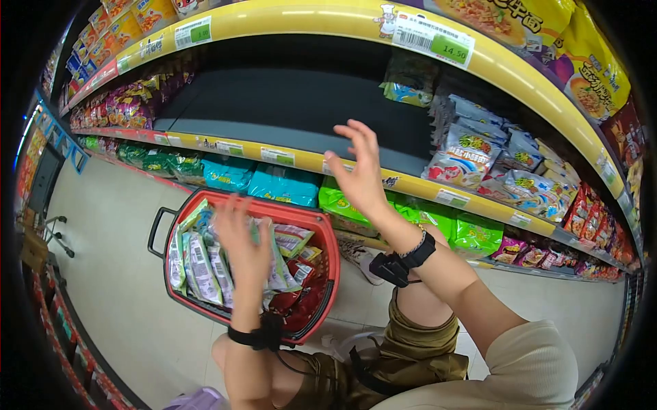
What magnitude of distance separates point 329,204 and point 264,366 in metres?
0.406

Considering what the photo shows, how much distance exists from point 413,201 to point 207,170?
0.634 metres

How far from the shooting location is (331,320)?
703 mm

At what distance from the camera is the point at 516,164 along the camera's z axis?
12.12 inches

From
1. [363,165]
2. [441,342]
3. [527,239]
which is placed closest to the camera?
[363,165]

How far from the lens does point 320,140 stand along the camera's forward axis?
0.409 m

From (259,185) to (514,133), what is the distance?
630 millimetres

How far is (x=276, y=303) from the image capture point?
449mm

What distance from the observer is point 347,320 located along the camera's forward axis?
700 mm

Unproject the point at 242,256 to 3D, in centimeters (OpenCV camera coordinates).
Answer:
(-14.0, 7.8, 28.7)

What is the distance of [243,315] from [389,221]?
0.846ft

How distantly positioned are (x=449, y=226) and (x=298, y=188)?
1.447 ft

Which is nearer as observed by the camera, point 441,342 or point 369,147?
point 369,147

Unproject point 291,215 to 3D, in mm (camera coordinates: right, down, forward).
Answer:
(-108, 26, 504)

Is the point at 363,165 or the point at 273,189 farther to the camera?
the point at 273,189

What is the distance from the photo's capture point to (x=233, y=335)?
0.269 m

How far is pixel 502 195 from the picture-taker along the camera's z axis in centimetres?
33.1

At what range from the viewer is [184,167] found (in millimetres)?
584

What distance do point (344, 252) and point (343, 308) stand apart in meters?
0.216

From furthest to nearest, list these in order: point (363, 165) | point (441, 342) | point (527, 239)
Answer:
point (527, 239) → point (441, 342) → point (363, 165)

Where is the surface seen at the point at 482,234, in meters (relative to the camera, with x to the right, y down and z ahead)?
(0.442, 0.090, 0.519)

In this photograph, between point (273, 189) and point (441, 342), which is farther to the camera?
point (273, 189)

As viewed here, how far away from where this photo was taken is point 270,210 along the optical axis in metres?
0.499
